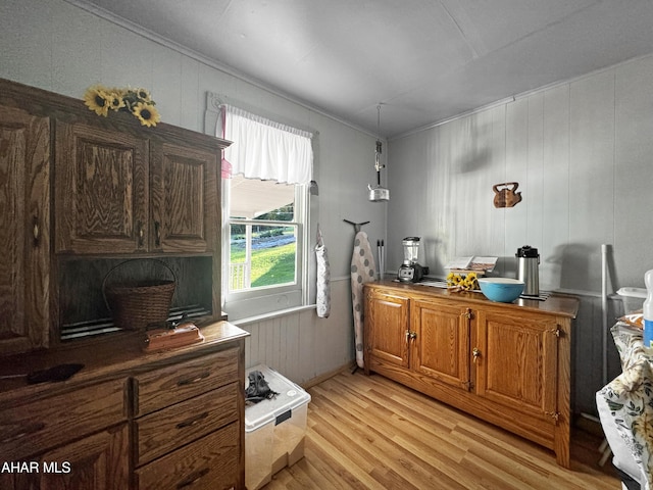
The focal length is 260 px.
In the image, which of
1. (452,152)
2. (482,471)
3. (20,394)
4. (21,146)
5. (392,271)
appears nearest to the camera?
(20,394)

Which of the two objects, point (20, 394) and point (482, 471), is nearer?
point (20, 394)

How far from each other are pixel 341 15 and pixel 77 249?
170 centimetres

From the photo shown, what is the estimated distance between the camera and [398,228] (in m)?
3.08

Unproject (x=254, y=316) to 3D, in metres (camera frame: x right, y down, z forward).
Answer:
(-0.56, 0.56, 2.03)

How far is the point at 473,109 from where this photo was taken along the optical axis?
2461 mm

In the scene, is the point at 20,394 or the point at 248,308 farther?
the point at 248,308

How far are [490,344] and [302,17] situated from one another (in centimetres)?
236

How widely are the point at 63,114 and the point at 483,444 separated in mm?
2870

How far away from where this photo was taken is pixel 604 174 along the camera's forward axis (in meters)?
1.89

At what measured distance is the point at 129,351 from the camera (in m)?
1.12

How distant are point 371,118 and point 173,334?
251 cm

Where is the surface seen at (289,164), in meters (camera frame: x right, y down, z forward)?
(-0.31, -0.66, 2.16)

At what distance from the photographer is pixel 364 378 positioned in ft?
8.45

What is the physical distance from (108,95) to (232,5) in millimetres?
770

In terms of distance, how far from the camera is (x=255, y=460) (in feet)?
4.71

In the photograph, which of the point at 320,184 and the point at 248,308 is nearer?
the point at 248,308

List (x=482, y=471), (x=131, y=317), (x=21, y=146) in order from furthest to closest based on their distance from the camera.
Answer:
1. (x=482, y=471)
2. (x=131, y=317)
3. (x=21, y=146)

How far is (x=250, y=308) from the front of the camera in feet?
6.61

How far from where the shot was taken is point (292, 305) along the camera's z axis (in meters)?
2.32

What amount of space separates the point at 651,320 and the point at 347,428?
175 centimetres

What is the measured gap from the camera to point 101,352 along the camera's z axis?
3.63 feet

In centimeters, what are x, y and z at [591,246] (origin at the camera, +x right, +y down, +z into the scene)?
(195, 1, 193)
